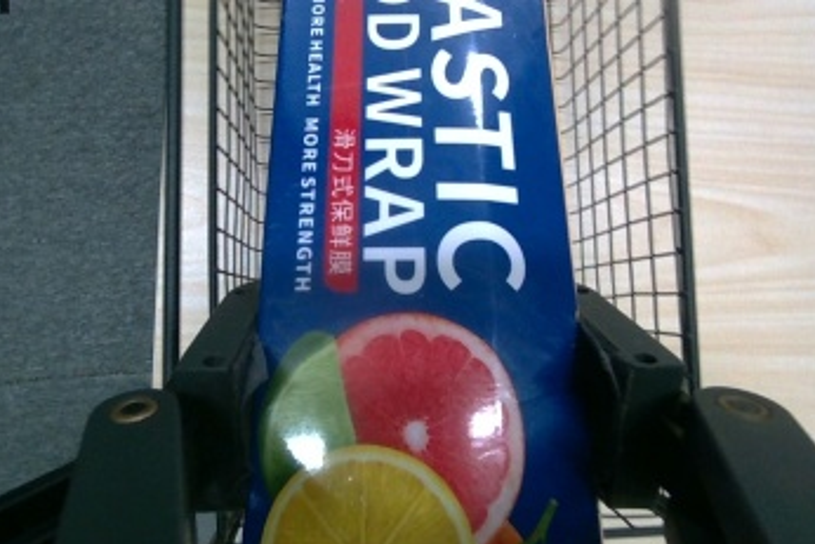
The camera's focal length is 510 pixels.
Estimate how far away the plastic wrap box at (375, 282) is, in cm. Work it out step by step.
Actual size: about 5.1 cm
Edges: (262, 282), (573, 282)
Size in the image = 573 - 262 = 311 px
Distance from the camera = focal length * actual size / size in the image = 510 * 5.1 / 311 = 8.4 cm
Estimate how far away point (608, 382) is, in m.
0.074
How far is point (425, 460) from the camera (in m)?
0.074
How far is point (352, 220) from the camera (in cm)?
8.6
